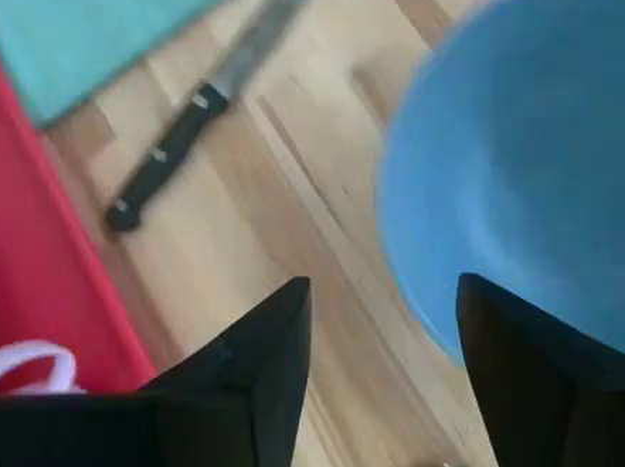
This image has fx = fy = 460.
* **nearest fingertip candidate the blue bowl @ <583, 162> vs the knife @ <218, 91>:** The blue bowl
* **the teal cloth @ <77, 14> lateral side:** Left
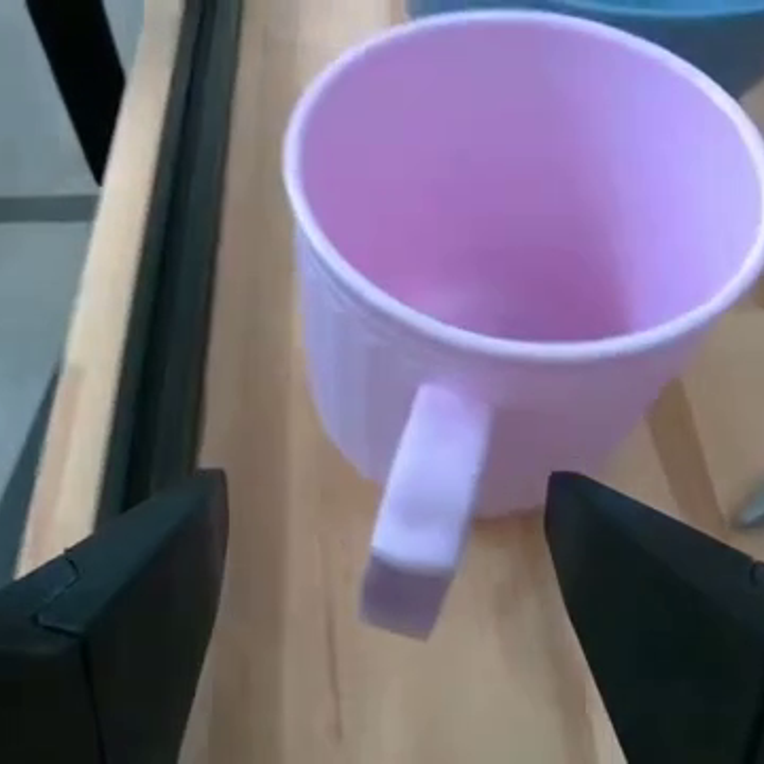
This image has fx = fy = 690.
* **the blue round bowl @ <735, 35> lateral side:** Right
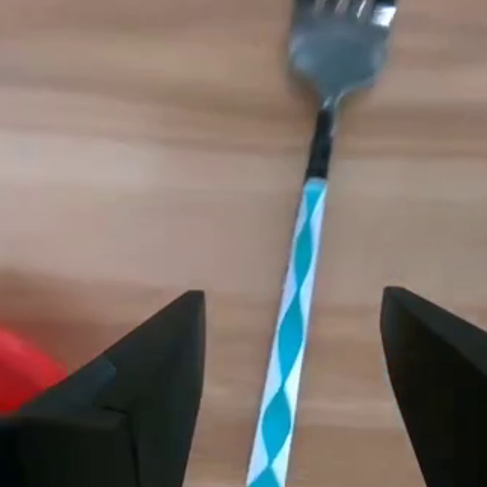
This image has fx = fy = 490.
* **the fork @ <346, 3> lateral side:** Right
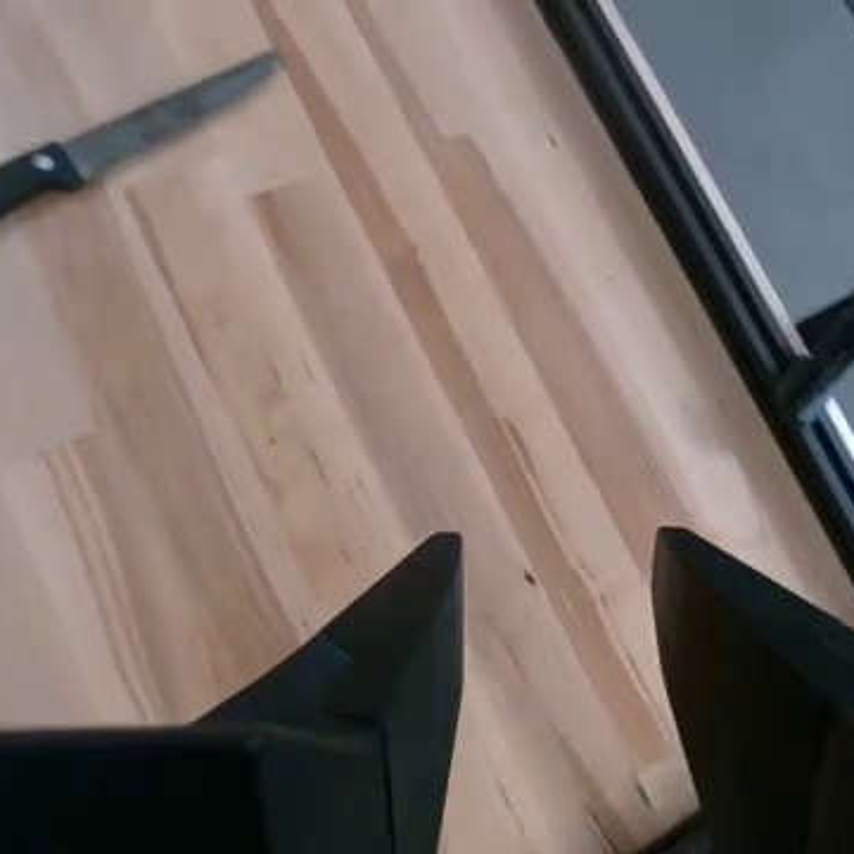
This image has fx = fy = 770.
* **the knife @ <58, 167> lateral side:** Left
